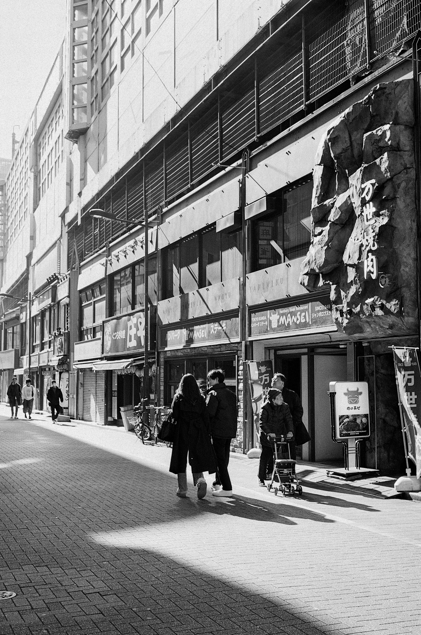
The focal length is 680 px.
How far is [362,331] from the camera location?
38.8 ft

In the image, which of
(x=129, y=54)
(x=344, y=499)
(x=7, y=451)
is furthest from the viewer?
(x=129, y=54)

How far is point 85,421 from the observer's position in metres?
34.2

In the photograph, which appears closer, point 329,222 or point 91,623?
point 91,623

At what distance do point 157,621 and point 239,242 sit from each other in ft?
45.8

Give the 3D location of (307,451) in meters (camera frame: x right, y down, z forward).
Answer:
(2.12, 2.93, 14.97)

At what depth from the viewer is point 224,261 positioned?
19.1 metres

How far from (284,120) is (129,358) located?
12770 mm

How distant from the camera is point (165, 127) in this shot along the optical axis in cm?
2402

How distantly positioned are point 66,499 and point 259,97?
456 inches

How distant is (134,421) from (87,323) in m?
15.2

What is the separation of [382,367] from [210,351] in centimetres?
770

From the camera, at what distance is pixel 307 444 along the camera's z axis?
15.0 m

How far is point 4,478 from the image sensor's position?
39.8ft

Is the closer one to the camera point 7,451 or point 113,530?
point 113,530

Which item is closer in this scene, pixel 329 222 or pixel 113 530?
pixel 113 530

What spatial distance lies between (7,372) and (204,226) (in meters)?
53.3

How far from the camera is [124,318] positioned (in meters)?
27.2

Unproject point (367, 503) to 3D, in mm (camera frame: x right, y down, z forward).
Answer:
(2307, 2719, 10031)

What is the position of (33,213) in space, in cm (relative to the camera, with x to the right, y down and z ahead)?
(-1555, -912, 6022)

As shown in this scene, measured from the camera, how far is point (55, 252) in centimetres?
4394

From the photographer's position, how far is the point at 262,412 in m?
10.9

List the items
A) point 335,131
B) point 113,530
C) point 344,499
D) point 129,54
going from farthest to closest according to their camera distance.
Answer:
1. point 129,54
2. point 335,131
3. point 344,499
4. point 113,530
